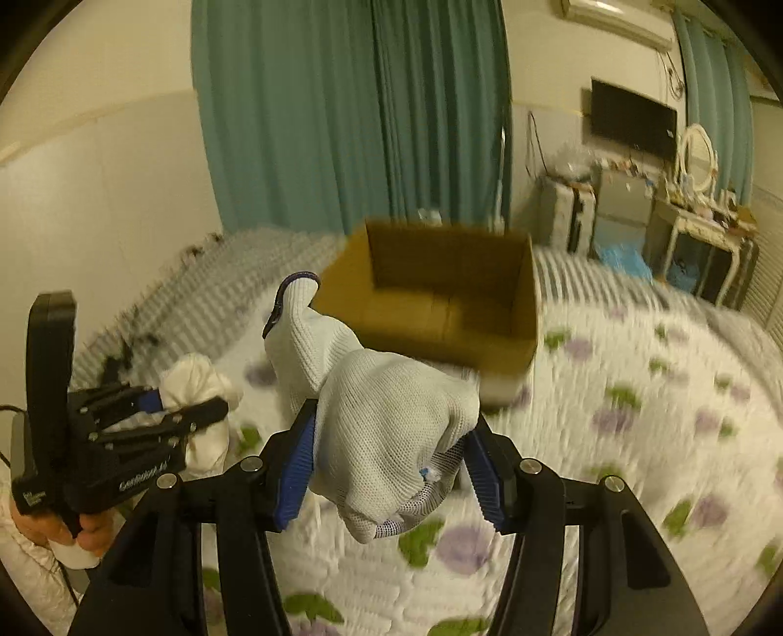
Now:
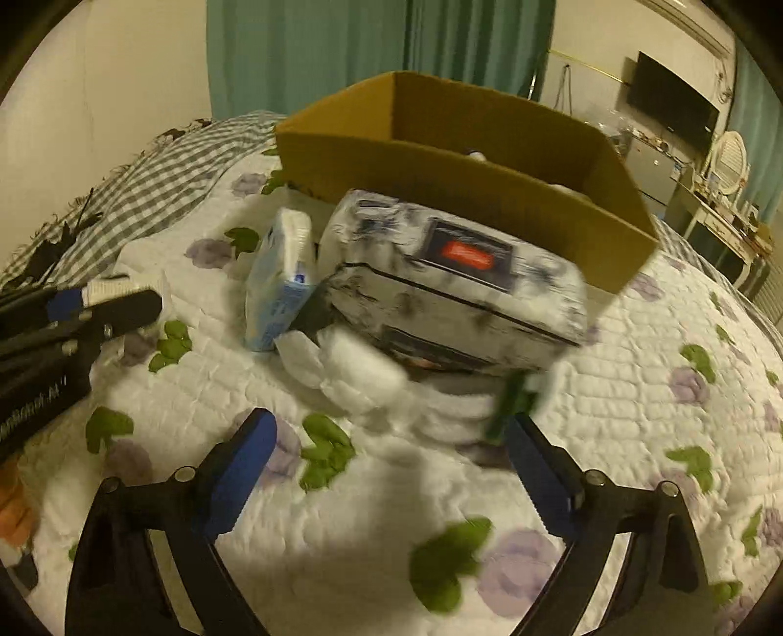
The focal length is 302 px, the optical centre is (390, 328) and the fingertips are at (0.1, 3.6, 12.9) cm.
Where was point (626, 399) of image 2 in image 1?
[552, 441]
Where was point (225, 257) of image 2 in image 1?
[272, 379]
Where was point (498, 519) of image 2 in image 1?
[449, 516]
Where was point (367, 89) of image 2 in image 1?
[350, 249]
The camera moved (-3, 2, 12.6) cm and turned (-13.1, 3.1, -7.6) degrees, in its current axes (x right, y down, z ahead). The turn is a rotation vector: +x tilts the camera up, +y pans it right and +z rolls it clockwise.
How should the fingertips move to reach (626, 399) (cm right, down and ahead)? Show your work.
Match in image 1: (552, 441)
Lens distortion: too large to triangulate
Depth: about 15.7 cm
Right of the camera: about 16.3 cm
Down from the camera: about 4.9 cm
From the fingertips = (right, down, depth) - fingertips = (16.3, 4.9, 15.7) - (0.1, 3.6, 12.9) = (16.2, 1.3, 2.8) cm
Is that point where the fingertips would close? no
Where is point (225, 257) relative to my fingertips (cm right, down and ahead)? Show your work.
Match in image 1: (272, 379)
Lens distortion: too large to triangulate
Depth: about 21.4 cm
Right of the camera: about -13.4 cm
Down from the camera: about -5.7 cm
From the fingertips = (right, down, depth) - fingertips = (-13.4, -5.7, 21.4) - (0.1, 3.6, 12.9) = (-13.5, -9.3, 8.5) cm
Is that point where the fingertips would close? no
